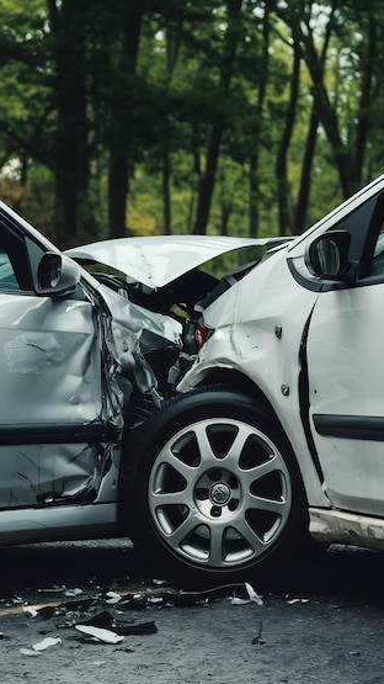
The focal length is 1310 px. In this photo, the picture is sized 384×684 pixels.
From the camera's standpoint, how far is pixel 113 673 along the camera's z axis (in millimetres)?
3987

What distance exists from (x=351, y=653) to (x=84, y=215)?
63.9 feet

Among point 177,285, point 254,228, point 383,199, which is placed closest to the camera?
point 383,199

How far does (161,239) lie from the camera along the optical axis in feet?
19.8

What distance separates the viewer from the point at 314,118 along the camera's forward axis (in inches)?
1080

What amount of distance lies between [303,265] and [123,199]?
17.2 m

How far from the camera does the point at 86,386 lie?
17.2ft

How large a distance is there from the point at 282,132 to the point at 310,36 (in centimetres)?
608

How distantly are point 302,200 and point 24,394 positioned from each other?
2309 centimetres

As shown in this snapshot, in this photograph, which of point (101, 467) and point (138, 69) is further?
point (138, 69)

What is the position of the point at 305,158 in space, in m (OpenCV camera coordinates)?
(2.46, -3.96, 28.16)

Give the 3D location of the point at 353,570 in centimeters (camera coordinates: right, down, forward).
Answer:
(70, 99, 567)

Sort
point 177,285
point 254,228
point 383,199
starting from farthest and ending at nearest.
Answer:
point 254,228 → point 177,285 → point 383,199

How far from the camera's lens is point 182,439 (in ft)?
17.0

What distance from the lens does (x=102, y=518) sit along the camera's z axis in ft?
17.1

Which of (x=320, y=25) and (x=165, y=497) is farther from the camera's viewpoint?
(x=320, y=25)

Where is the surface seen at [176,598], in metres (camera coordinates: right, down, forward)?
(-0.06, 0.99, 5.04)

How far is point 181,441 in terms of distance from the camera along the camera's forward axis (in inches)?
205

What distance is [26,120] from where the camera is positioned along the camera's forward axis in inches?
974

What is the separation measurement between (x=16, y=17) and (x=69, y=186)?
3.09 m

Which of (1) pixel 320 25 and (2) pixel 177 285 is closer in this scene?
(2) pixel 177 285

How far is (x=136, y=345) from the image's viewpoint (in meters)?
5.58

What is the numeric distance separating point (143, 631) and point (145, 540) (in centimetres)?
71
